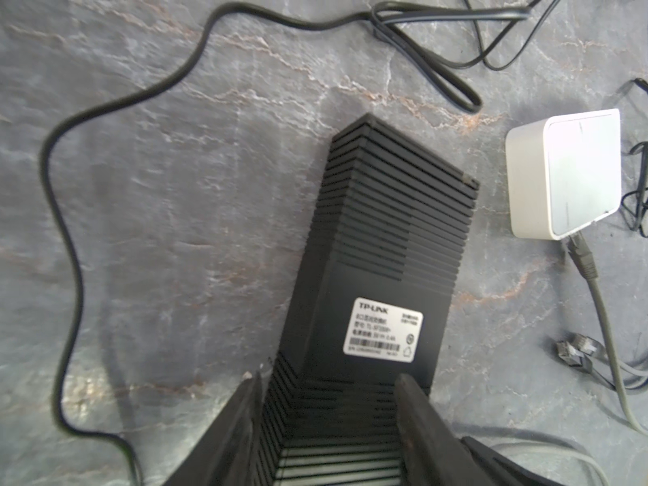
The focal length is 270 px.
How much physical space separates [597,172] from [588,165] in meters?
0.02

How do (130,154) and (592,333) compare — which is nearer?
(130,154)

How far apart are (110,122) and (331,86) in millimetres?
83

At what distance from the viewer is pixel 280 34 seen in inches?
4.24

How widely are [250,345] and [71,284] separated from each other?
0.201 ft

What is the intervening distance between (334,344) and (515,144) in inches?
6.51

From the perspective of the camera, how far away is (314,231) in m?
0.11

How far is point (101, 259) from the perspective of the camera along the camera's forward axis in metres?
0.09

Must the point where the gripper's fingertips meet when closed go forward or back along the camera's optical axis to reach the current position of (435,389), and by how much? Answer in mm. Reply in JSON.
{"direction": "forward", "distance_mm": 67}

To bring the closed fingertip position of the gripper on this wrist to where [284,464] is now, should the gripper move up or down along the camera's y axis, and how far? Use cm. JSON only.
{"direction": "down", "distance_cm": 1.9}

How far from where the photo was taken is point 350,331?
100mm

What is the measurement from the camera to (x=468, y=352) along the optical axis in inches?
6.80

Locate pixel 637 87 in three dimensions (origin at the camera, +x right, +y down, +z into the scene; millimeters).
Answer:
(304, -141, 266)

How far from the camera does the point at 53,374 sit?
8.4cm

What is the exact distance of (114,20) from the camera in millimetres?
84

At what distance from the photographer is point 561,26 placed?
198 millimetres

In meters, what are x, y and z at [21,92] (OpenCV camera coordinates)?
(-0.086, -0.040, 0.076)

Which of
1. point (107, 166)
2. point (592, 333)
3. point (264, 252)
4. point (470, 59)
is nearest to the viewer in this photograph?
point (107, 166)

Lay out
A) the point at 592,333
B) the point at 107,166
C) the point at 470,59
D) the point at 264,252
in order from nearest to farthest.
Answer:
the point at 107,166
the point at 264,252
the point at 470,59
the point at 592,333

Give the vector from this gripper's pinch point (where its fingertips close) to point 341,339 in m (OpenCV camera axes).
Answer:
(0.008, -0.017, 0.003)

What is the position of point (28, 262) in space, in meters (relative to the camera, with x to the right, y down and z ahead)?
(-0.087, 0.005, 0.080)

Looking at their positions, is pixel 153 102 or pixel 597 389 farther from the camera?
pixel 597 389

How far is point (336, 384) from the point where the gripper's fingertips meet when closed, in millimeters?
7

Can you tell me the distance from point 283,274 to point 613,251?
0.33 m

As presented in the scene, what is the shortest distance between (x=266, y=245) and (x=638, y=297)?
415 mm

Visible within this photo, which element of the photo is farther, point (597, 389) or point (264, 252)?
point (597, 389)

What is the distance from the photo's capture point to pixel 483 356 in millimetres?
180
